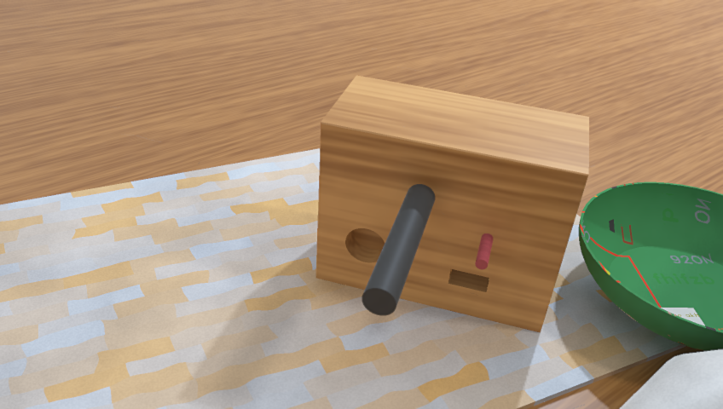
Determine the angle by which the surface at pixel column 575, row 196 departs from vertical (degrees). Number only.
0

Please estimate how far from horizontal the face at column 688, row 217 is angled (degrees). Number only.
52

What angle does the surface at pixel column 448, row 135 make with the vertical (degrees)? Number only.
90

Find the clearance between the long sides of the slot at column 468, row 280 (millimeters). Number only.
9

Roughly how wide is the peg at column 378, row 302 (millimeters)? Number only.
12

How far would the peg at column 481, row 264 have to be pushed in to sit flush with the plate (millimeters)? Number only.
18

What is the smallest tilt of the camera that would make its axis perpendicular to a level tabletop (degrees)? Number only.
56

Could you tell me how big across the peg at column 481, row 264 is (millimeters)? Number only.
5

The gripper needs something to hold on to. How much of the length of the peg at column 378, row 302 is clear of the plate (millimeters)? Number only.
68

